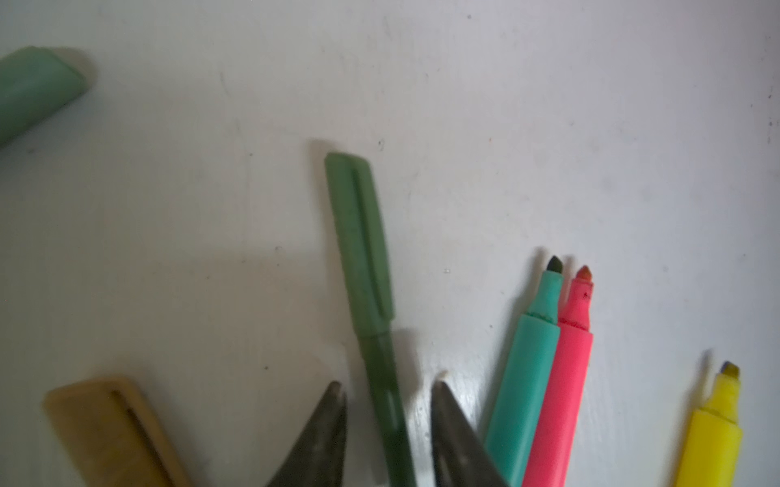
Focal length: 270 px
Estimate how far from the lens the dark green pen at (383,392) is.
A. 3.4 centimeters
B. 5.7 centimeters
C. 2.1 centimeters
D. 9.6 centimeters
D
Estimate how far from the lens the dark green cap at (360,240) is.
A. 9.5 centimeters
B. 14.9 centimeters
A
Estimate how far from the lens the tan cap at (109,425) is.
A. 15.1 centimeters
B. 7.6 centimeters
B
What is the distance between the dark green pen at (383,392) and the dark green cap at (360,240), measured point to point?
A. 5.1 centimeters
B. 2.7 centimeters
A
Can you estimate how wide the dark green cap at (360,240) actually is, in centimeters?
1.6 centimeters.
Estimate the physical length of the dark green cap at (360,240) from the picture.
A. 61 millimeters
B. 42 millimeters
A
